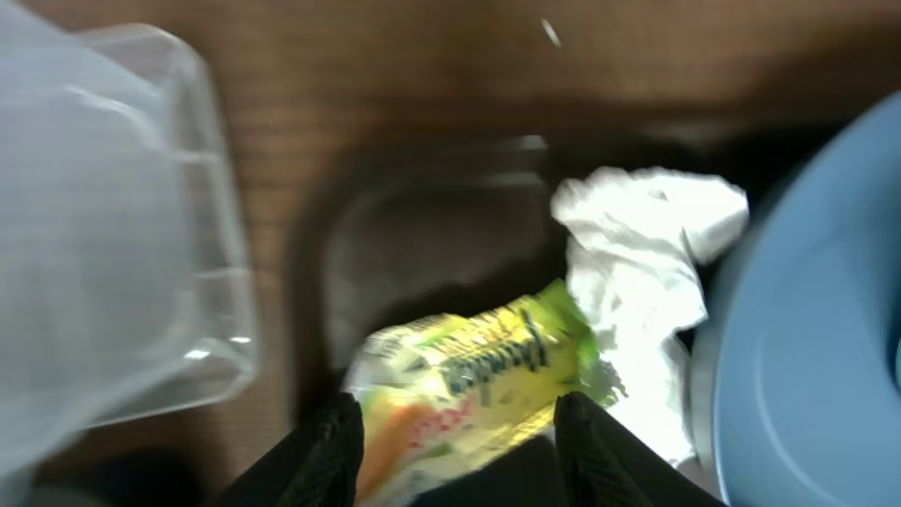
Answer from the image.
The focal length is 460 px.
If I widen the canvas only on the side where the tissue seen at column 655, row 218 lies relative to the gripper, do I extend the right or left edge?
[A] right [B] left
[A] right
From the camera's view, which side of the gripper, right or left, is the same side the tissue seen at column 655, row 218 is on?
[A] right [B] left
[A] right
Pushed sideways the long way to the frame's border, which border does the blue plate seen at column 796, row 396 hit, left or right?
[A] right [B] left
[B] left
